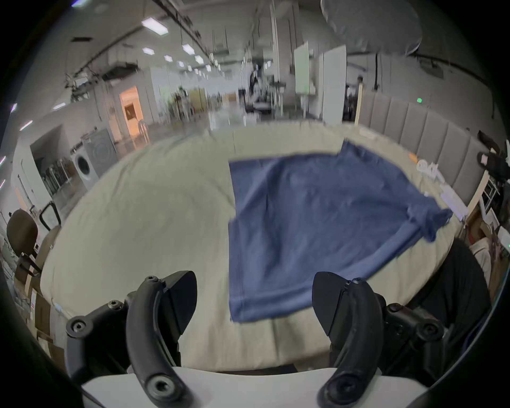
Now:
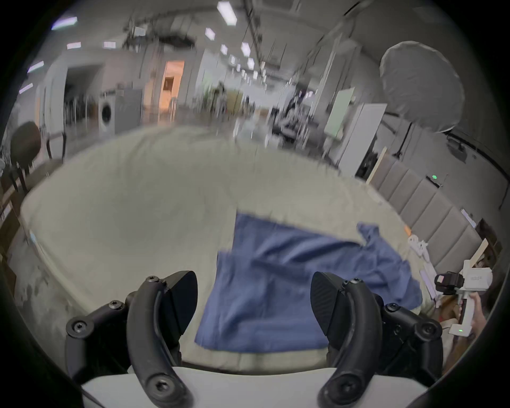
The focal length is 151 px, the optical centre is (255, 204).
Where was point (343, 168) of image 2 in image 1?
[327, 119]
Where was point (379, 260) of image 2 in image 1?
[396, 195]
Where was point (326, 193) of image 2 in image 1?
[317, 146]
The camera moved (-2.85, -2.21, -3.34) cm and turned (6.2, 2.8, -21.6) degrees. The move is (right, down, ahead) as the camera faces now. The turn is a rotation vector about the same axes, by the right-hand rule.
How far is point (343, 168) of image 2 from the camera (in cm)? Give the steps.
Match in image 1: (327, 119)
Lens distortion: too large to triangulate
Depth by eye ≈ 295.1 cm
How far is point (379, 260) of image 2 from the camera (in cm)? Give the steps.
Match in image 1: (396, 195)
Lens distortion: too large to triangulate
Depth by eye ≈ 37.8 cm
